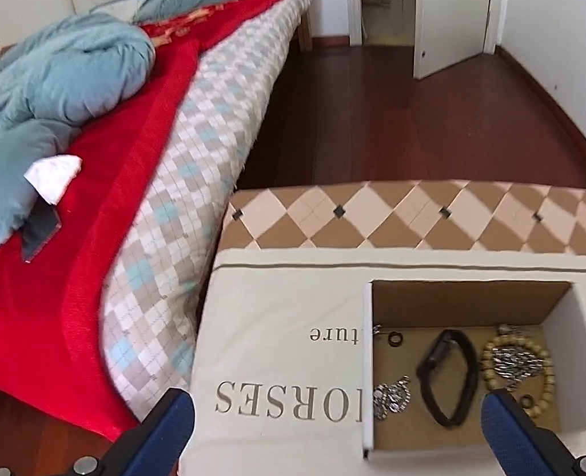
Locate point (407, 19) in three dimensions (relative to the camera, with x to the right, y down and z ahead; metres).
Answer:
(0.870, -1.866, 2.410)

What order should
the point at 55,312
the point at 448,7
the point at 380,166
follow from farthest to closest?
the point at 448,7
the point at 380,166
the point at 55,312

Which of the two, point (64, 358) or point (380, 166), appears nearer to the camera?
point (64, 358)

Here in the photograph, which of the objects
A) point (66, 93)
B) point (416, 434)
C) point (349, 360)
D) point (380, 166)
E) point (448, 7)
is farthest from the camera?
point (448, 7)

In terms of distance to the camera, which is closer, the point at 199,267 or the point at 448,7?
the point at 199,267

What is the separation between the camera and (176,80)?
63.2 cm

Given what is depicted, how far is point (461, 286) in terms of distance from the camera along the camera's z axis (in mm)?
241

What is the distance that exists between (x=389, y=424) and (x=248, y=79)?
70.5 cm

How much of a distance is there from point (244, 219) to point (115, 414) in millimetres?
287

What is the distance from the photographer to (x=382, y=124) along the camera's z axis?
52.08 inches

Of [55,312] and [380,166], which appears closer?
[55,312]

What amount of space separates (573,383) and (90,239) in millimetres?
507

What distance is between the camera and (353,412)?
0.254m

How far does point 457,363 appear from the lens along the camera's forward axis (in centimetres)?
26.2

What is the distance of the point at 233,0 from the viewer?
1.332m

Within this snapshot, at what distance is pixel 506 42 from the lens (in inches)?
65.21

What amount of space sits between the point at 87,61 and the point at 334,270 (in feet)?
2.005

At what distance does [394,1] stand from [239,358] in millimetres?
3882

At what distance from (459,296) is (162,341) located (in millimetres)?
291

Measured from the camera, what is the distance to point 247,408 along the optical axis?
27.1 centimetres

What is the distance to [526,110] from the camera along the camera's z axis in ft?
4.388

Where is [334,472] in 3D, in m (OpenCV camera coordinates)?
(0.028, 0.178, 0.224)

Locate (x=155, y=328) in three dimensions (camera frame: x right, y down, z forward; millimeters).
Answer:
(-147, 91, 342)
